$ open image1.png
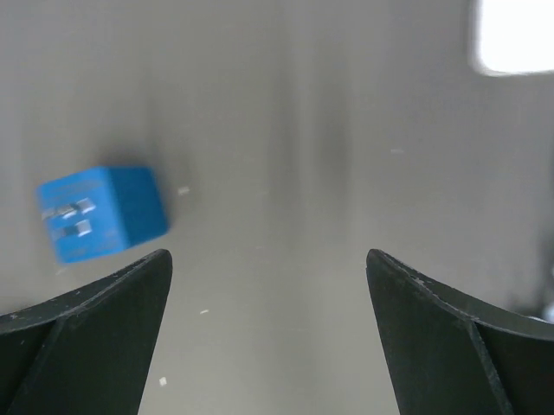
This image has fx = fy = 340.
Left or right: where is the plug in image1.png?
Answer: left
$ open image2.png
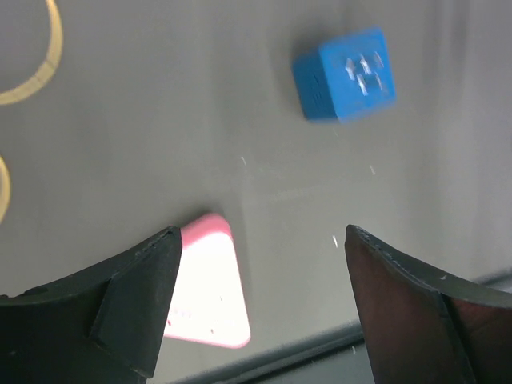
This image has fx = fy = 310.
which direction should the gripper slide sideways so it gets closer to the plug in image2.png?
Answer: right
